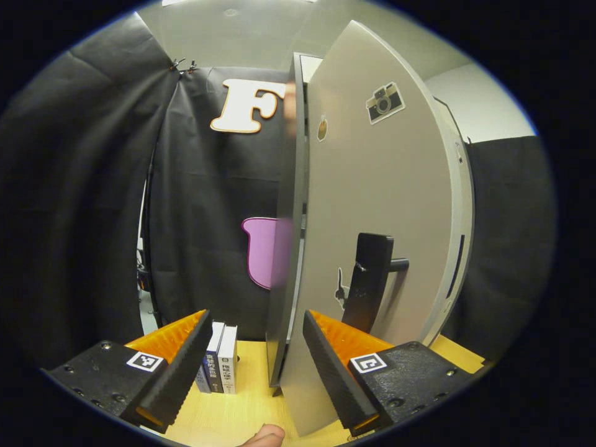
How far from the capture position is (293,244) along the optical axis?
312mm

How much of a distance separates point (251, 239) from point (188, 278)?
0.909ft

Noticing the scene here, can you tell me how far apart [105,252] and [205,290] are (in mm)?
385

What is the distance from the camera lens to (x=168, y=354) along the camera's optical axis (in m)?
0.065

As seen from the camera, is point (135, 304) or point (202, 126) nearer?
point (135, 304)

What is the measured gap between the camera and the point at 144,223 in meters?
0.492

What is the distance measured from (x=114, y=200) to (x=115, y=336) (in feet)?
1.733

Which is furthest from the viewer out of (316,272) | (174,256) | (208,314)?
(174,256)

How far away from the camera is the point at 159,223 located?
51.7 cm

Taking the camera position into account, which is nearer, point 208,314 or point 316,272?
point 208,314

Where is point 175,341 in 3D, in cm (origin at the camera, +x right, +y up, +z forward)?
(-6.7, -7.9, 8.0)

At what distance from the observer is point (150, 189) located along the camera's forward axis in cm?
49.4

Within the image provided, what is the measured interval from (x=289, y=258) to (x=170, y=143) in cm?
59.4

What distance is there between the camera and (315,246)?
285mm

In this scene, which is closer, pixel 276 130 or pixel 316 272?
pixel 316 272

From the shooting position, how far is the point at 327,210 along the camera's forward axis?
0.855 ft

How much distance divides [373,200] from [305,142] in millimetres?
197

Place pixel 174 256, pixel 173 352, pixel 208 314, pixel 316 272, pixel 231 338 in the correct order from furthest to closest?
pixel 174 256
pixel 231 338
pixel 316 272
pixel 208 314
pixel 173 352

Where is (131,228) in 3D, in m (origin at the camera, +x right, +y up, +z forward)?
(-0.483, -0.014, 0.432)

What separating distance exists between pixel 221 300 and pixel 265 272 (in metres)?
0.206

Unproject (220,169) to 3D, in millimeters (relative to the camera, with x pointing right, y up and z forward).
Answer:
(-251, 209, 603)

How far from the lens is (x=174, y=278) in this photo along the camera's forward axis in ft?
1.771

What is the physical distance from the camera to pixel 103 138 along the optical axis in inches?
10.83
